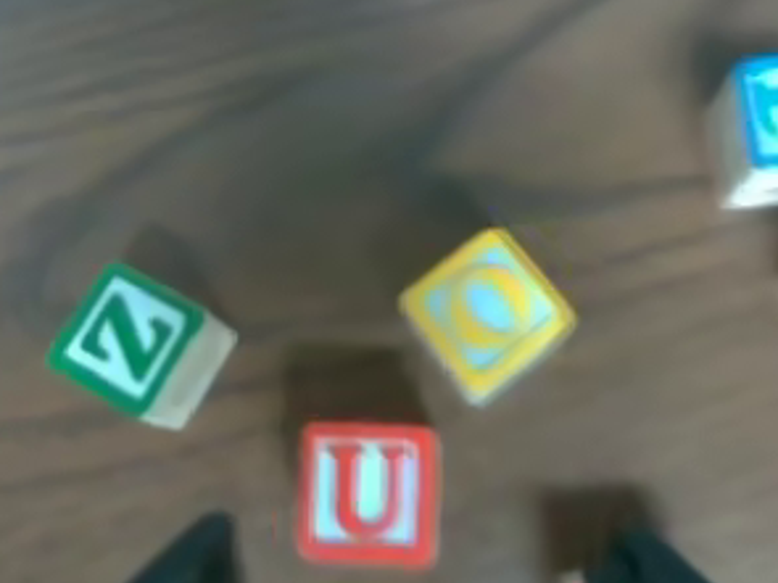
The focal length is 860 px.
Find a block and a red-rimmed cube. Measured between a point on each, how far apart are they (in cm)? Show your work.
Block: pixel (489, 312), depth ≈ 20.1 cm
Red-rimmed cube: pixel (370, 460), depth ≈ 19.3 cm
Gap in the image plane ≈ 4.3 cm
Depth gap = 20.1 - 19.3 = 0.8 cm
Straight-line distance = sqrt(gap in the image plane^2 + depth gap^2) = sqrt(4.3^2 + 0.8^2) = 4.4 cm
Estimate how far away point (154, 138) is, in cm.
25.0
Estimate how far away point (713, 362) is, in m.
0.225
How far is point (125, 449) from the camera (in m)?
0.227
